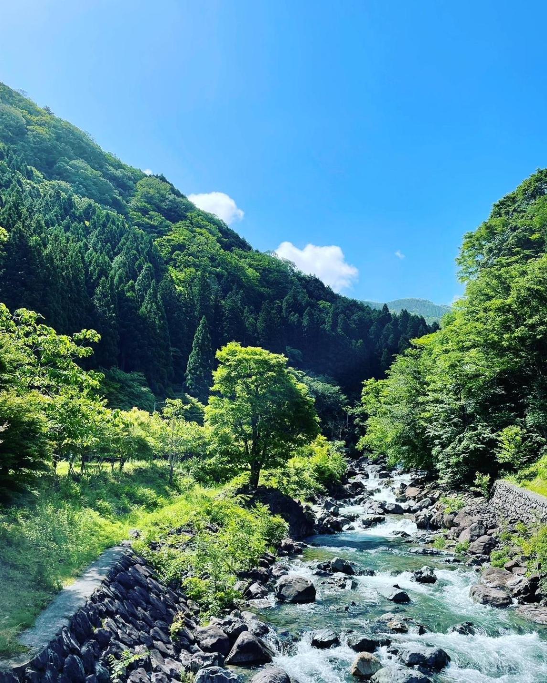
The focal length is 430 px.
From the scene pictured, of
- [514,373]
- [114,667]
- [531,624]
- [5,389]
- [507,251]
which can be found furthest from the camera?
[507,251]

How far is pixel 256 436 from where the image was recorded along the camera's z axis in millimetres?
27781

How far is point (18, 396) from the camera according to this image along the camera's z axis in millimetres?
10492

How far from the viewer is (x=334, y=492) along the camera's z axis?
129 ft

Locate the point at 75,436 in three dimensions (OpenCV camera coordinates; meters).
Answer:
(-5.69, 2.74, 12.26)

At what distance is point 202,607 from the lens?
1297 centimetres

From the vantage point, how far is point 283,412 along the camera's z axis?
2742 centimetres

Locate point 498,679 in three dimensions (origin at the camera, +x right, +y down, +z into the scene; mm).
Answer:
(5305, 8002, 10086)

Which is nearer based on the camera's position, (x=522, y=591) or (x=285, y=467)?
(x=522, y=591)

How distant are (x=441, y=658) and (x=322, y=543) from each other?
13.5 m

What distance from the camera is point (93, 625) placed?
8195 millimetres

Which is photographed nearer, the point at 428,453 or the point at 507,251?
the point at 428,453

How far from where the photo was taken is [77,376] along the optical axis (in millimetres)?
11578

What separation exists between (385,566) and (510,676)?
8.92 meters

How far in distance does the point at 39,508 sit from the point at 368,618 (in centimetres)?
1068

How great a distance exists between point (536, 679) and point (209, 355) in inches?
2738

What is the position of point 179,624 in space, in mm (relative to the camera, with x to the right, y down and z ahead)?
(-2341, 7045, 10617)

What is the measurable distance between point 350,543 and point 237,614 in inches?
482

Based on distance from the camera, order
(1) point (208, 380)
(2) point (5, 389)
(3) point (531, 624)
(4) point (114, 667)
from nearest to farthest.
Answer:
(4) point (114, 667)
(2) point (5, 389)
(3) point (531, 624)
(1) point (208, 380)

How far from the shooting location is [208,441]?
2980 cm

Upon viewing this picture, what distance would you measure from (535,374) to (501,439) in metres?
4.83

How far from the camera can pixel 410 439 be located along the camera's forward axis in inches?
1444

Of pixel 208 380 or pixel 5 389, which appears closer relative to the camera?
pixel 5 389
